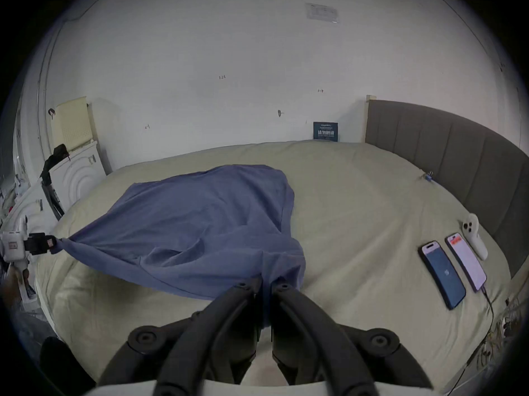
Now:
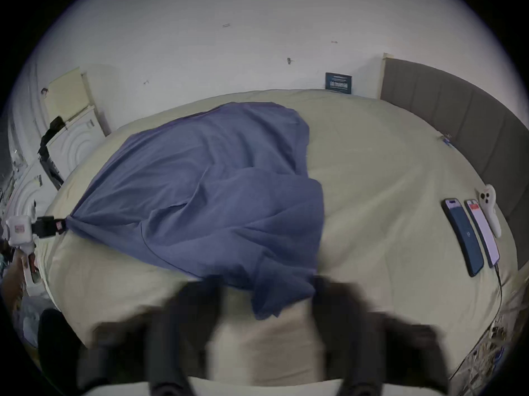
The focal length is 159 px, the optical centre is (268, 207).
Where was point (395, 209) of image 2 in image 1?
[366, 269]
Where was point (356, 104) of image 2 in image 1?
[340, 157]
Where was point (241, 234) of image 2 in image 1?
hidden
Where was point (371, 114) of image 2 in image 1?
[355, 167]
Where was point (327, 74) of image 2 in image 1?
[315, 124]
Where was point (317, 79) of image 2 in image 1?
[306, 129]
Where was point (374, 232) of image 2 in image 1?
[346, 293]
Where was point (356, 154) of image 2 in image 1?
[336, 219]
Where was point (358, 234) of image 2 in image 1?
[331, 297]
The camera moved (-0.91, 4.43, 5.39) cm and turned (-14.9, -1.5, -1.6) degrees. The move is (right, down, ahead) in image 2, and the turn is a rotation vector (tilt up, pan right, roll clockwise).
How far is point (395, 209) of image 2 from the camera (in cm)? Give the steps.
Same point in image 1: (366, 269)
Lens distortion: too large to triangulate
Estimated depth ≈ 16.7 cm
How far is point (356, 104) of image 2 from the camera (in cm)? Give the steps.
Same point in image 1: (340, 157)
Lens distortion: too large to triangulate
Estimated depth ≈ 47.0 cm
